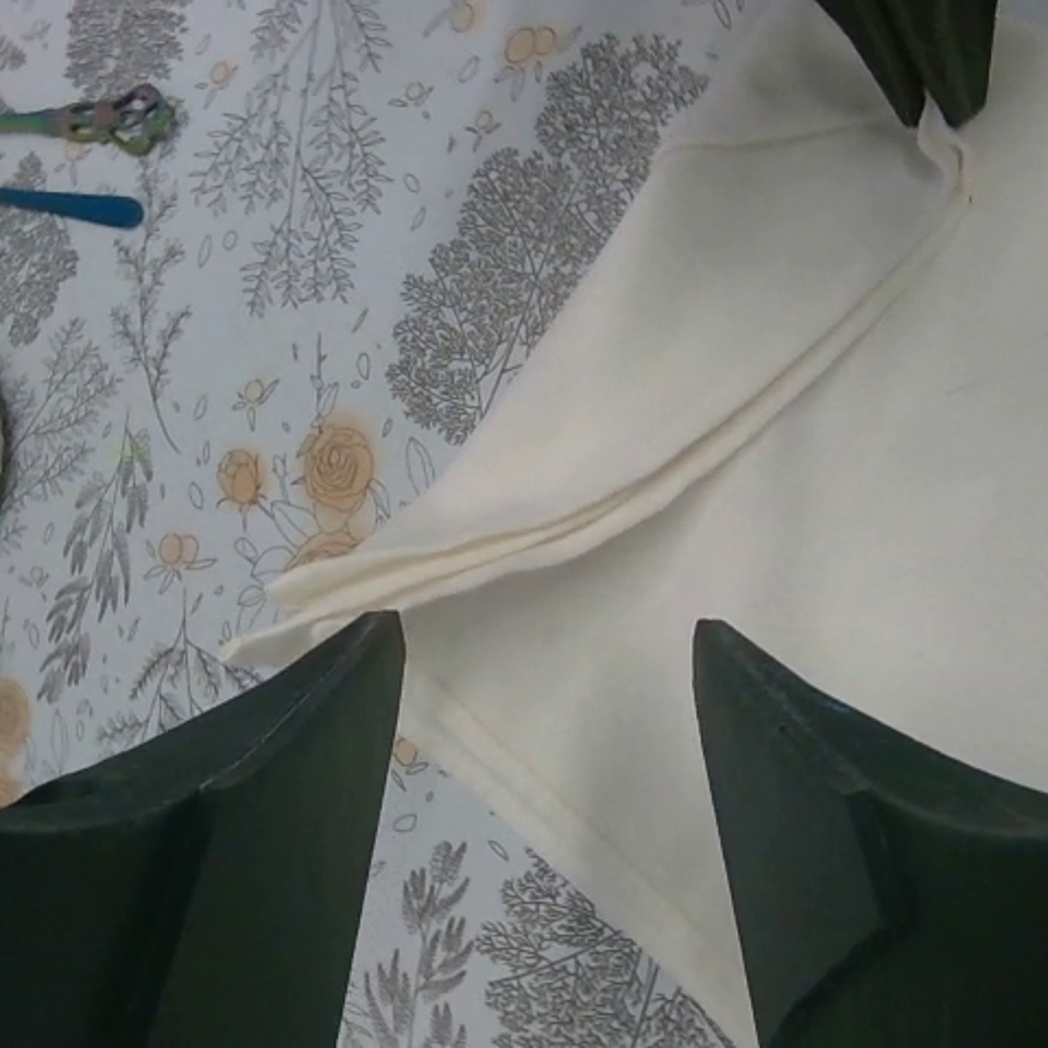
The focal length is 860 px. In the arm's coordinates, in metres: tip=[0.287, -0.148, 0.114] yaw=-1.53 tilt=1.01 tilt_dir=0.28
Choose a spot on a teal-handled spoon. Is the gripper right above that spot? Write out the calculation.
Teal-handled spoon: pixel (121, 212)
Going straight down, the gripper lands at: (665, 625)
Gap right in the picture ≈ -0.203 m
Gap up in the picture ≈ 0.150 m
Picture right, in the arm's axes = (cos(yaw), sin(yaw)) = (cos(-1.53), sin(-1.53)) = (0.041, -0.999)
Picture up, in the arm's axes = (-sin(yaw), cos(yaw)) = (0.999, 0.041)
Move = gap right · picture right + gap up · picture up = -0.203 · (0.041, -0.999) + 0.150 · (0.999, 0.041) = (0.142, 0.209) m
Target = tip + move = (0.287, -0.148) + (0.142, 0.209) = (0.429, 0.061) m
Length of the move = √(0.142² + 0.209²) = 0.253 m
Lined up (within 0.02 m)? 0.253 ≥ 0.02, so no
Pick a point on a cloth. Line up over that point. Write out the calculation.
Cloth: pixel (902, 435)
Going straight down, the gripper lands at: (665, 625)
Gap right in the picture ≈ 0.062 m
Gap up in the picture ≈ 0.048 m
Picture right, in the arm's axes = (cos(yaw), sin(yaw)) = (cos(-1.53), sin(-1.53)) = (0.041, -0.999)
Picture up, in the arm's axes = (-sin(yaw), cos(yaw)) = (0.999, 0.041)
Move = gap right · picture right + gap up · picture up = 0.062 · (0.041, -0.999) + 0.048 · (0.999, 0.041) = (0.050, -0.060) m
Target = tip + move = (0.287, -0.148) + (0.050, -0.060) = (0.337, -0.208) m
Length of the move = √(0.050² + (-0.060)²) = 0.078 m
Lined up already (within 0.02 m)? 0.078 ≥ 0.02, so no
